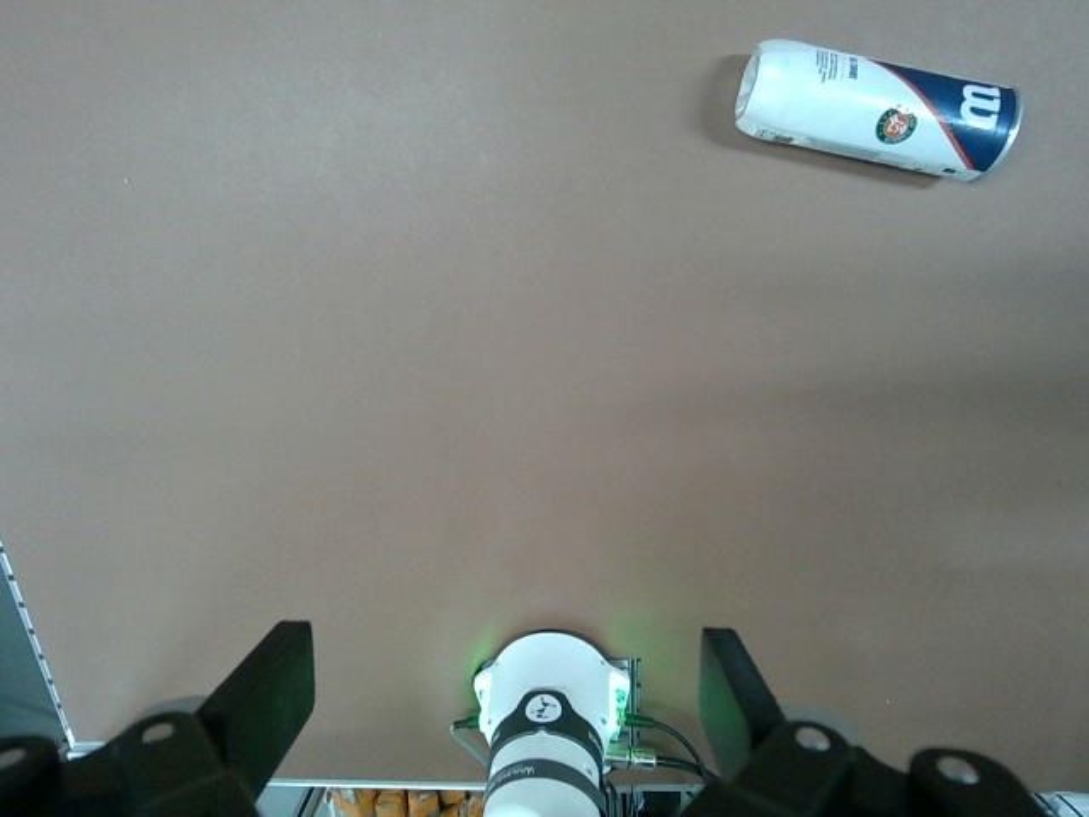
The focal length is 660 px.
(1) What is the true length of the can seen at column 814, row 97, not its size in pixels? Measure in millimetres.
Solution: 221 millimetres
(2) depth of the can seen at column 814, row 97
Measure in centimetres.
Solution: 52.1 centimetres
